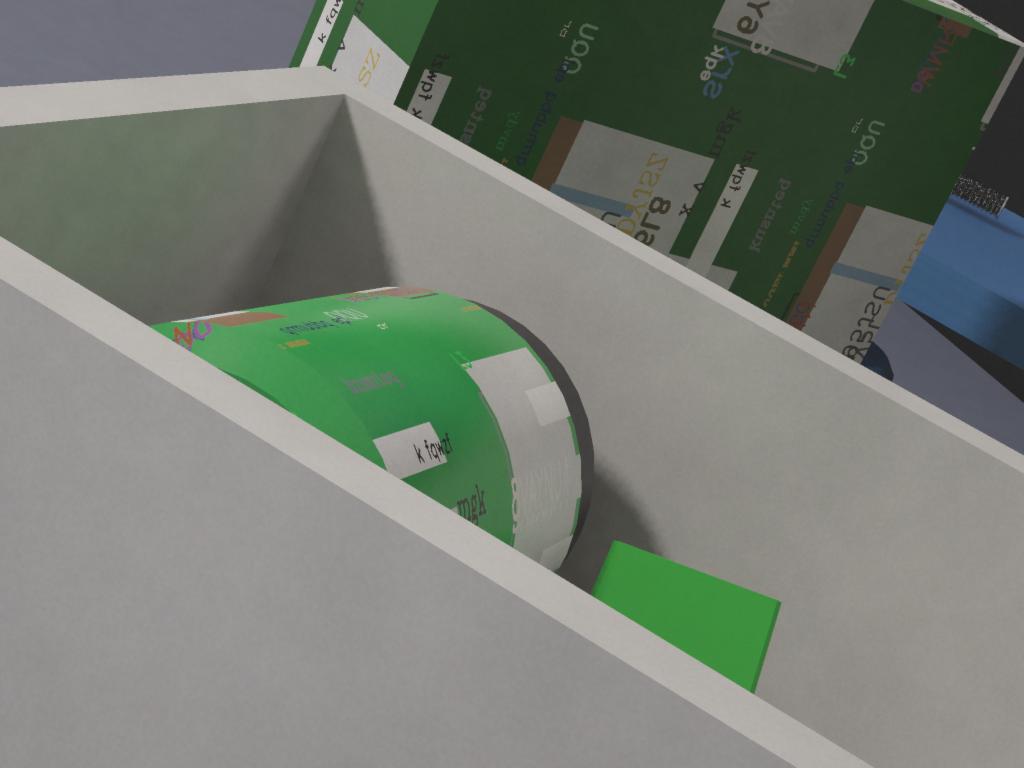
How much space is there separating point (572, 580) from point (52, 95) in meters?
0.165

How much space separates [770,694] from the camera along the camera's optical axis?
1.570ft

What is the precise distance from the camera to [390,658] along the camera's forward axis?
0.298 m

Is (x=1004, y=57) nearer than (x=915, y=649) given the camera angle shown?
No

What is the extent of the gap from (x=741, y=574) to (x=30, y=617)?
198 mm

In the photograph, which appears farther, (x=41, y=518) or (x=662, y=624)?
(x=662, y=624)

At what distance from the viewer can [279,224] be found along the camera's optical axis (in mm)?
498

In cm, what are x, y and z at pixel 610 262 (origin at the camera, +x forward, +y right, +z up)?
(47.6, 2.1, 2.6)

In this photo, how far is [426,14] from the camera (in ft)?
1.718

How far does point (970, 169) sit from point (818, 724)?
4.068 m

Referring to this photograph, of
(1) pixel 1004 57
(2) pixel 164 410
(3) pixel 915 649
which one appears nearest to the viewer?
(2) pixel 164 410

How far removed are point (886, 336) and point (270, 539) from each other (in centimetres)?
395.3

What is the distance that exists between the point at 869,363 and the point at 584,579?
344mm

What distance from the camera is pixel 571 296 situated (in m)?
0.481

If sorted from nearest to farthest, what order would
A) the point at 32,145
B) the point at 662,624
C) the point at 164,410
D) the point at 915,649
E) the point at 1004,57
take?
the point at 164,410
the point at 32,145
the point at 662,624
the point at 915,649
the point at 1004,57

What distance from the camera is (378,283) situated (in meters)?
0.497

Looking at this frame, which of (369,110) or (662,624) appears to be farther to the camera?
(369,110)

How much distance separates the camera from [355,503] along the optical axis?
0.973 ft

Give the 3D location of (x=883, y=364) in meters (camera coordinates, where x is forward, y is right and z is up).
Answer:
(0.818, 0.138, 0.007)

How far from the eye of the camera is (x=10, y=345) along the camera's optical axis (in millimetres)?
313

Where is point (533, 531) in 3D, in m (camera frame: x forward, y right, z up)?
(0.421, 0.004, -0.028)

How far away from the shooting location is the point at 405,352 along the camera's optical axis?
15.61 inches

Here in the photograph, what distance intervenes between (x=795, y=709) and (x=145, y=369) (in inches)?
8.58
